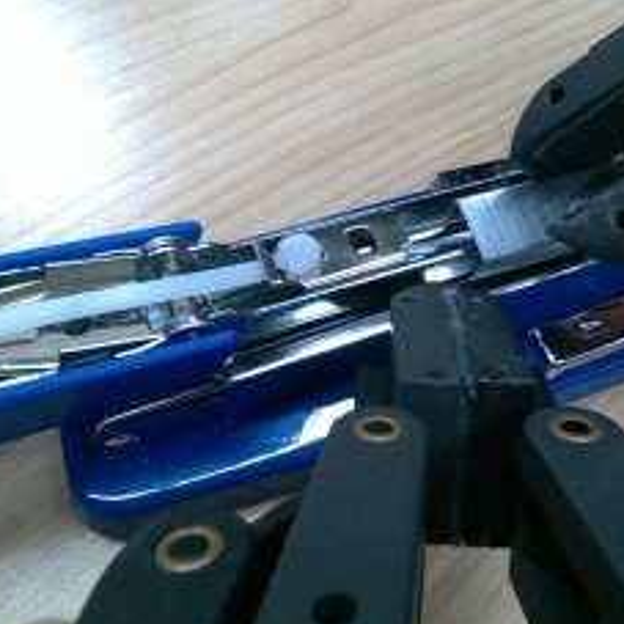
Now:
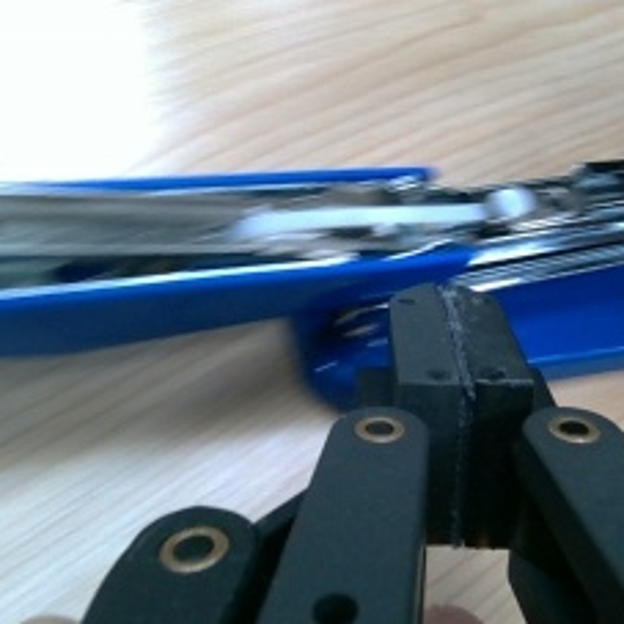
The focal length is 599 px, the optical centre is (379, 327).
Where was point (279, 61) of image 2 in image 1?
[99, 92]
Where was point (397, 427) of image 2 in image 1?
on the gripper
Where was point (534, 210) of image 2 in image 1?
[331, 258]
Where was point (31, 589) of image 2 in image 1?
out of view
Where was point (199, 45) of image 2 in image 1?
[3, 85]
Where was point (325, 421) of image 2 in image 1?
[104, 550]
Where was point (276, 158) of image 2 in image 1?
[81, 211]
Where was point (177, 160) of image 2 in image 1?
out of view
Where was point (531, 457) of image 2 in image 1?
on the gripper
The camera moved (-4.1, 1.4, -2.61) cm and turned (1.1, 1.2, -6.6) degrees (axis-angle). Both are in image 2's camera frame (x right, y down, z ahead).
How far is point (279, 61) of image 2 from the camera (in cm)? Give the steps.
Match in image 1: (99, 92)
Lens distortion: small
With the camera's turn undone = (99, 92) rotated by (-1.1, -1.2, 6.6) degrees = (114, 72)
Disparity in x = 114 − 279 = -165 px
Pixels from centre = 114 − 379 = -265 px
Depth = (focal length × move right − pixels from centre × move ahead) ÷ disparity = (599 × (-4.1) − (-265) × (-2.61)) ÷ (-165) = (-2455.9 − 691.65) ÷ (-165) = -3147.55 ÷ (-165) = 19.1 cm
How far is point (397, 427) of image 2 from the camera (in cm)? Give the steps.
Match in image 1: it moves with the camera, so can't triangulate
Depth ≈ 5.6 cm
